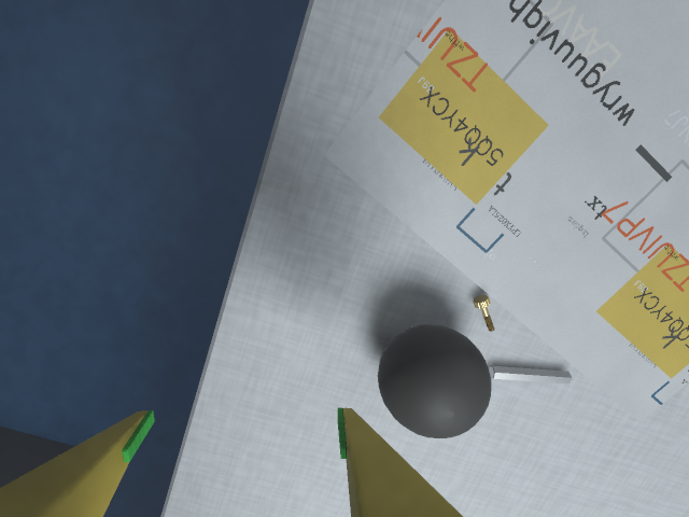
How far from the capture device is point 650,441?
0.670 feet

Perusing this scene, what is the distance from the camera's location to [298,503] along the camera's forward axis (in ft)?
0.66

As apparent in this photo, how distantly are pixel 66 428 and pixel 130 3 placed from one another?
103.5 centimetres

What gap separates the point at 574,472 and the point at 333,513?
0.13 meters

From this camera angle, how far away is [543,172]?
16.4cm

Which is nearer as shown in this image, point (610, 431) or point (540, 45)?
point (540, 45)

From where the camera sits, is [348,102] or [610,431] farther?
[610,431]

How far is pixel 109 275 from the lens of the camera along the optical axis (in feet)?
2.74

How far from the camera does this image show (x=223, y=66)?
74.5cm

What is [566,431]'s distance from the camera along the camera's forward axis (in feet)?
0.65

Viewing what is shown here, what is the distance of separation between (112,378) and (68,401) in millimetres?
141

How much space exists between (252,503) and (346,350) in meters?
0.10

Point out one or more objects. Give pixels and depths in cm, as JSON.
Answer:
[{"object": "ball", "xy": [434, 381], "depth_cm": 13.8}, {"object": "bolt", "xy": [482, 306], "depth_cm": 17.1}]

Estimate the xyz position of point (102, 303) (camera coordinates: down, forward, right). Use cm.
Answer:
(10.8, 85.2, -58.9)

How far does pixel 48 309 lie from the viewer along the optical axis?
33.32 inches

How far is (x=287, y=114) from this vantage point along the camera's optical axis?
0.15m

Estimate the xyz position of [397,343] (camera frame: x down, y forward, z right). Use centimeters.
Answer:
(3.5, 15.5, 2.1)
